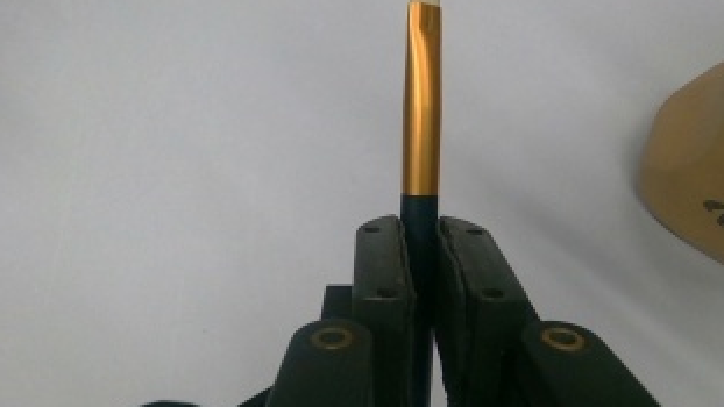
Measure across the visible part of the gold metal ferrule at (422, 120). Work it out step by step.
Actual span ≈ 3.0 cm
Endpoints: (422, 3), (422, 194)
Apparent span = 194 - 3 = 191 px
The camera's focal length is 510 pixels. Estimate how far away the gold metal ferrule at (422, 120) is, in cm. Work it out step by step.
Depth = focal length · actual span / apparent span = 510 · 3.0 / 191 = 8.0 cm
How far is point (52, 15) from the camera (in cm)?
24.4
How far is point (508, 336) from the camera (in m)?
0.07
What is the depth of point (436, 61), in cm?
8.1
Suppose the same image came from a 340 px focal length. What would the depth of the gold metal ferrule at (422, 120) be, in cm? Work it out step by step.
Depth = focal length · actual span / apparent span = 340 · 3.0 / 191 = 5.3 cm
